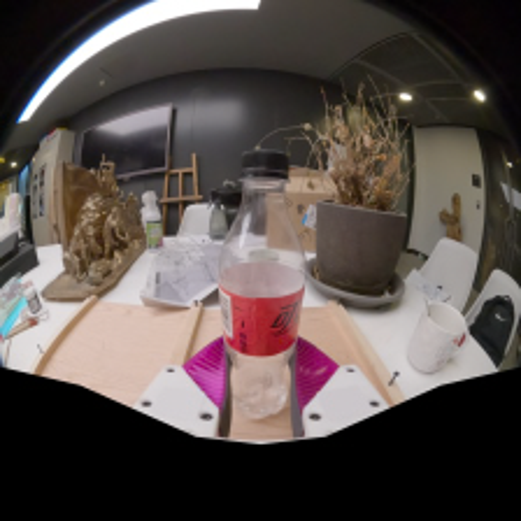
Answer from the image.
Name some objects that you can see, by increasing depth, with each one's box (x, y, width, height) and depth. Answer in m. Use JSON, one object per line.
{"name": "wooden tray", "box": [33, 295, 369, 145], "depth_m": 0.229}
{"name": "gray plant pot", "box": [316, 200, 91, 95], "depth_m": 0.357}
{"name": "gray plant saucer", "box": [305, 258, 100, 51], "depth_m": 0.408}
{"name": "white chair", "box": [177, 202, 35, 33], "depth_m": 1.280}

